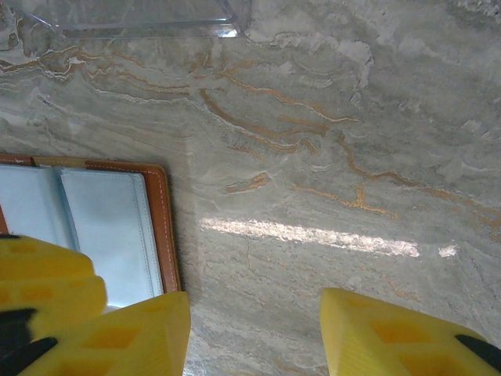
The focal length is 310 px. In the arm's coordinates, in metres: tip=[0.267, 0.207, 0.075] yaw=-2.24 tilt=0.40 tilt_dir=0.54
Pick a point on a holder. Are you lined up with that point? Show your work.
Holder: at (110, 227)
Going straight down, the gripper lands at: (301, 225)
Gap right in the picture ≈ -0.111 m
Gap up in the picture ≈ -0.013 m
Picture right, in the arm's axes = (cos(yaw), sin(yaw)) = (cos(-2.24), sin(-2.24)) = (-0.620, -0.784)
Picture up, in the arm's axes = (-sin(yaw), cos(yaw)) = (0.784, -0.620)
Move = gap right × picture right + gap up × picture up = -0.111 × (-0.620, -0.784) + (-0.013) × (0.784, -0.620) = (0.059, 0.095) m
New position = tip + move = (0.267, 0.207) + (0.059, 0.095) = (0.326, 0.302) m
Distance to move = √(0.059² + 0.095²) = 0.112 m
Lined up (within 0.02 m)? 0.112 ≥ 0.02, so no
